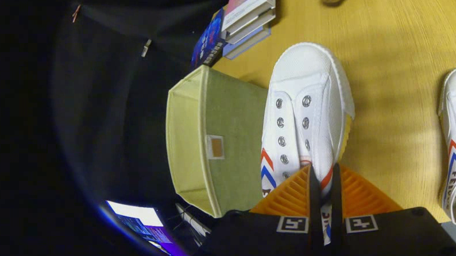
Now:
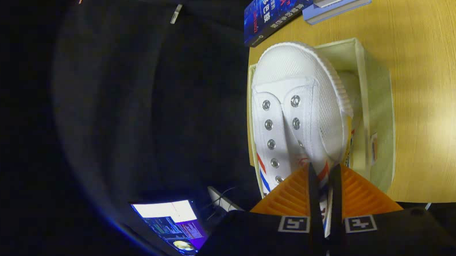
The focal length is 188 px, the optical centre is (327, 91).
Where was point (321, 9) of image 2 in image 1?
[234, 45]
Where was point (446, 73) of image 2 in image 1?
hidden
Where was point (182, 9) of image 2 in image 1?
[151, 44]
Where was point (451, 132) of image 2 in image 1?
hidden
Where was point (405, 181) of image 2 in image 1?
hidden
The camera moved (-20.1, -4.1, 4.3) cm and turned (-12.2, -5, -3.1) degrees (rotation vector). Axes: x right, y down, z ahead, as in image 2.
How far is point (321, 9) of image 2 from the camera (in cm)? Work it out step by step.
In image 1: (234, 45)
Lens distortion: too large to triangulate
Depth ≈ 40.1 cm
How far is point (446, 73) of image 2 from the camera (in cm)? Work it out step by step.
In image 1: hidden, so can't triangulate
Depth ≈ 30.2 cm
